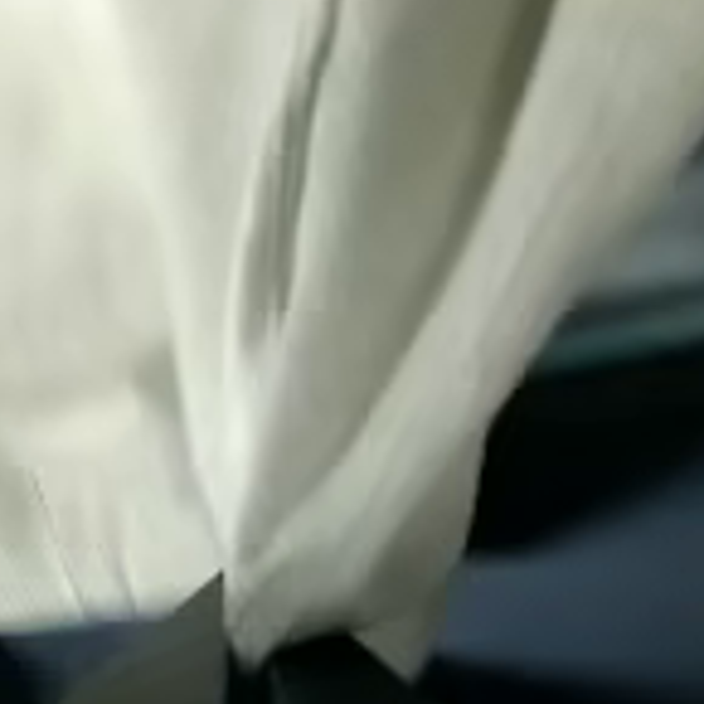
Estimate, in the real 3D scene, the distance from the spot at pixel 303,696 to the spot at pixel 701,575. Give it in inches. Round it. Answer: about 9 inches
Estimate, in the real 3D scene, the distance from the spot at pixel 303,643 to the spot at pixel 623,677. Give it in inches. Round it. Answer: about 10 inches
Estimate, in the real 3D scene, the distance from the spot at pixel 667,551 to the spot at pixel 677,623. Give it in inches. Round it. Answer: about 1 inch
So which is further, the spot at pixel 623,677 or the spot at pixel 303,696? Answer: the spot at pixel 623,677
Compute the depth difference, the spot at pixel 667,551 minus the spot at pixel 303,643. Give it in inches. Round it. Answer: about 8 inches
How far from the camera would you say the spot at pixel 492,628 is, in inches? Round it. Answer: about 15 inches
